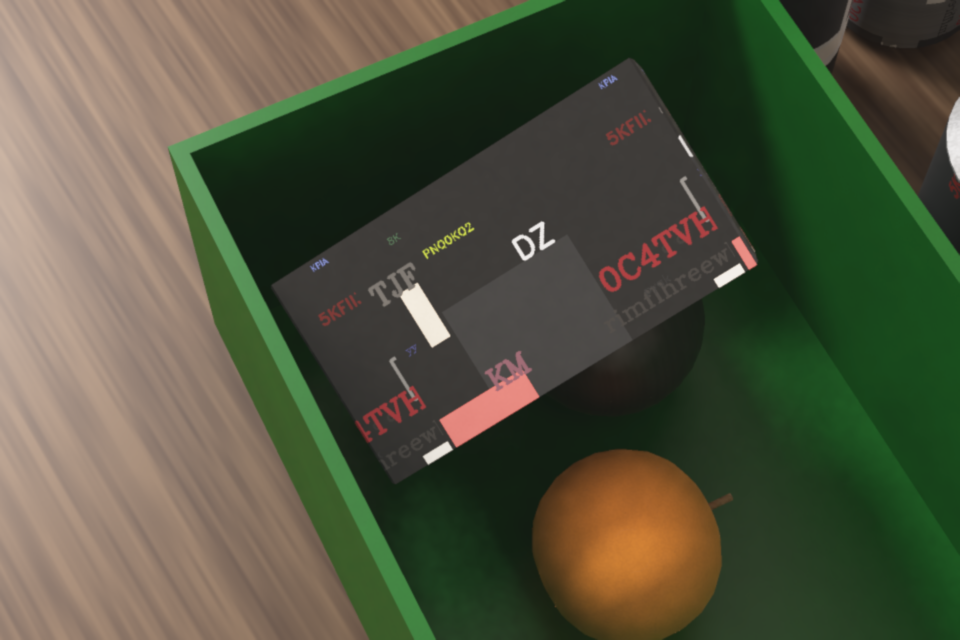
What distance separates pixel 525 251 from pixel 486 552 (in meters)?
0.14

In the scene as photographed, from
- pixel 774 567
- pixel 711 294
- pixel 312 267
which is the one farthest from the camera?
pixel 711 294

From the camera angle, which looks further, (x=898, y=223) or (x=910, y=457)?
(x=910, y=457)

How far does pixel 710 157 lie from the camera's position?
71.4 centimetres

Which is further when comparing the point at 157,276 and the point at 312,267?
the point at 157,276

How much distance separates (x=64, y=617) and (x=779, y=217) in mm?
287

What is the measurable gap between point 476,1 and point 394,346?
0.24 metres

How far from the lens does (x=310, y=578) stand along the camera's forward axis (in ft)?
2.13

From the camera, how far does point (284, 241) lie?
65.8 centimetres

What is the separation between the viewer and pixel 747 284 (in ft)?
2.29

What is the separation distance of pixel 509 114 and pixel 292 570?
17.5 centimetres

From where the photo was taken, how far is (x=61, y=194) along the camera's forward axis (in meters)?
0.72

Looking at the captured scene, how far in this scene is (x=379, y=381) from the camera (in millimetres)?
567

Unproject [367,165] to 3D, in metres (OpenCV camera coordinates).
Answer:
(-0.038, -0.053, 0.642)

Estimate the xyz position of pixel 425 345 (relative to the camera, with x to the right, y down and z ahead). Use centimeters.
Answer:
(-1.6, 0.8, 56.4)

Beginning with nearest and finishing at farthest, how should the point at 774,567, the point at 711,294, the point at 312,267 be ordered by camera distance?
the point at 312,267 → the point at 774,567 → the point at 711,294

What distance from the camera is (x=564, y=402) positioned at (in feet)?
2.12

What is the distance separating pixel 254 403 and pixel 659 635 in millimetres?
172

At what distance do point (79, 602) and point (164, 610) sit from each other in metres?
0.03

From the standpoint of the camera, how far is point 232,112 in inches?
29.02

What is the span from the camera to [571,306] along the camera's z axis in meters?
0.56

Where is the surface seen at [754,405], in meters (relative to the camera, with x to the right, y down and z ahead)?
(0.099, 0.031, 0.676)
